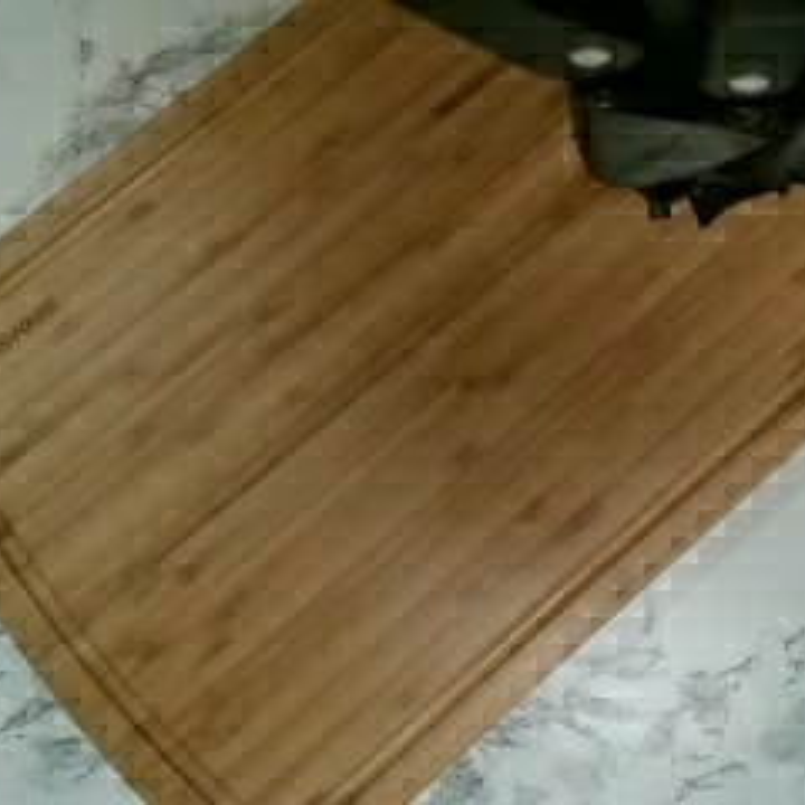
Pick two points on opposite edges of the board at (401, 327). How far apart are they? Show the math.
Real span ≈ 29.7 cm
Endpoints: (193, 92), (636, 591)
Apparent span = √((636 - 193)² + (591 - 92)²) = 667 px
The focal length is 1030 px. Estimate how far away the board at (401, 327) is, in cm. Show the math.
Distance from the camera = focal length × real span / apparent span = 1030 × 29.7 / 667 = 45.9 cm
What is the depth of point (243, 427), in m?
0.436
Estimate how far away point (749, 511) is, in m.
0.434
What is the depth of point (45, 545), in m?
0.431
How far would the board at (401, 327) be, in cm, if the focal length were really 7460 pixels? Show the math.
Distance from the camera = focal length × real span / apparent span = 7460 × 29.7 / 667 = 332.2 cm
